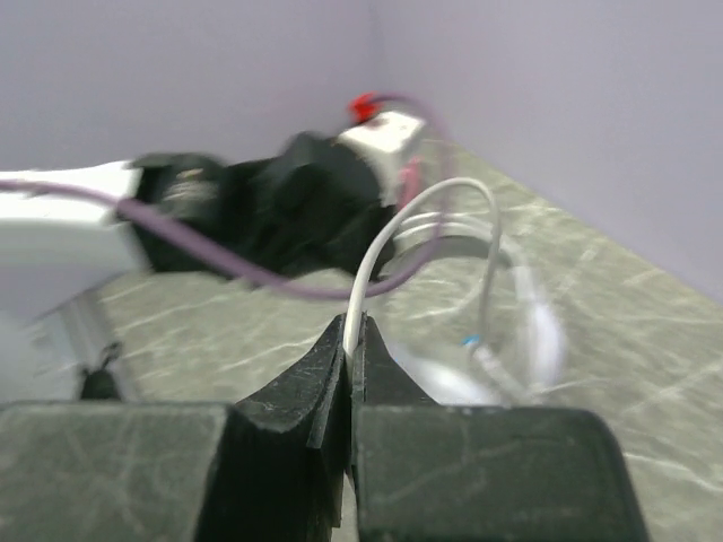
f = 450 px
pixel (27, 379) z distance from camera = 17.7 inches.
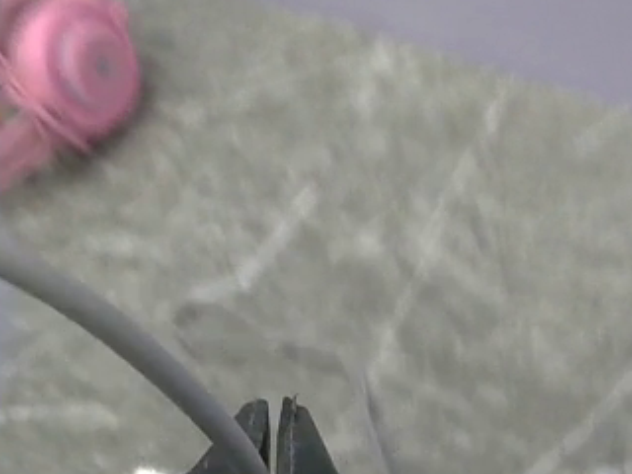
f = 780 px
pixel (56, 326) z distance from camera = 21.4 inches.
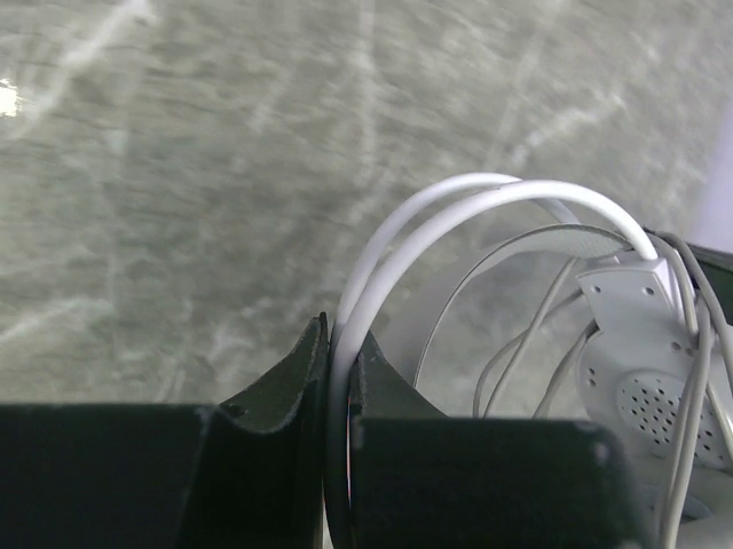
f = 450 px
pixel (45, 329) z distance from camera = 7.6 inches.
